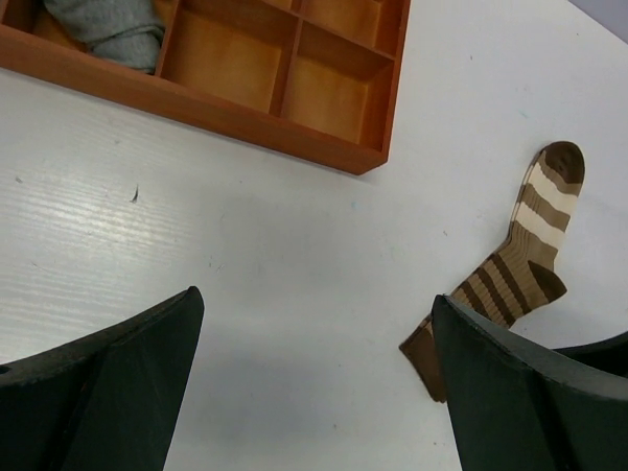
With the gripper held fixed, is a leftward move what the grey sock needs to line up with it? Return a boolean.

false

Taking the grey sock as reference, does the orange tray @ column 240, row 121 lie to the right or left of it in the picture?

right

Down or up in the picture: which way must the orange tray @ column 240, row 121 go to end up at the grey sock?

up

